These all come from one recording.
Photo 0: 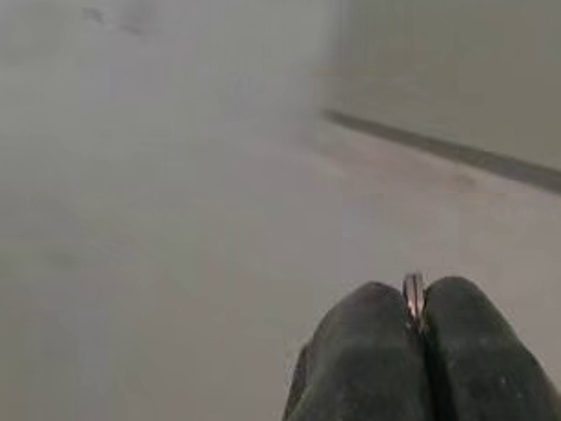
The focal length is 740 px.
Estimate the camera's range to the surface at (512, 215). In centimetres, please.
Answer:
About 39 cm
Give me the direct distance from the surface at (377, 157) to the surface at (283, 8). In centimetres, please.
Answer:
About 10 cm
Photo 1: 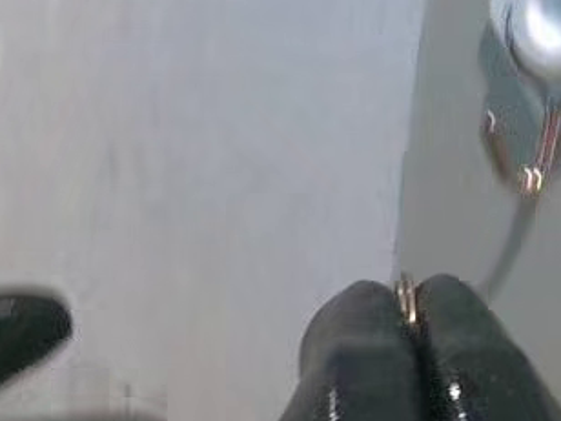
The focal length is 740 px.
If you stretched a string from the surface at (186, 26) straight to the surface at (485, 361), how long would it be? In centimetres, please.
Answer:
About 29 cm
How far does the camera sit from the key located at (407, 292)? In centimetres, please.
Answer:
About 10 cm
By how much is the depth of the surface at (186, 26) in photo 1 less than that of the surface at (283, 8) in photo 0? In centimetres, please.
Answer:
11 cm
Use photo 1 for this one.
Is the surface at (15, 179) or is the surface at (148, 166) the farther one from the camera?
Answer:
The surface at (15, 179)
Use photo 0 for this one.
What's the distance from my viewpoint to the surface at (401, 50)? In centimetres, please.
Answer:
About 41 cm
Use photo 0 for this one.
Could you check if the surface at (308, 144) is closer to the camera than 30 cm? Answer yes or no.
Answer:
No
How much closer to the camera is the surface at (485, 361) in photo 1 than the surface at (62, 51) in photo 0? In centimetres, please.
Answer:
46 cm
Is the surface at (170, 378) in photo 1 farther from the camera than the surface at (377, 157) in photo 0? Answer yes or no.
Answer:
No
